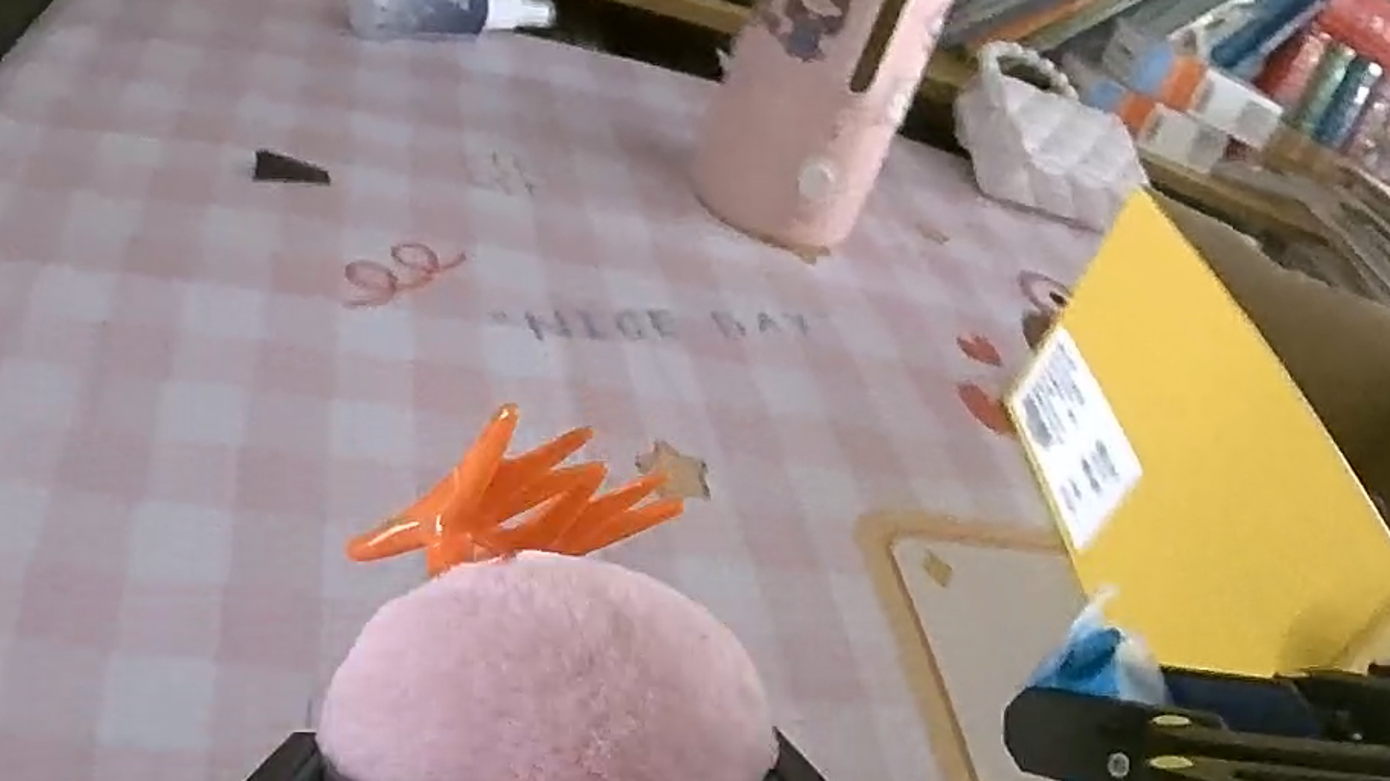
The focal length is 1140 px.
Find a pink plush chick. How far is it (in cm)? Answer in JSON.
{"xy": [550, 745], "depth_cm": 11.8}
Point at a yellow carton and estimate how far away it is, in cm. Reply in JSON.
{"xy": [1253, 449], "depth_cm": 31.3}
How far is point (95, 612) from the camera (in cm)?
27.3
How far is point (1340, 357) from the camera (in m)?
0.438
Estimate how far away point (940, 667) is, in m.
0.341
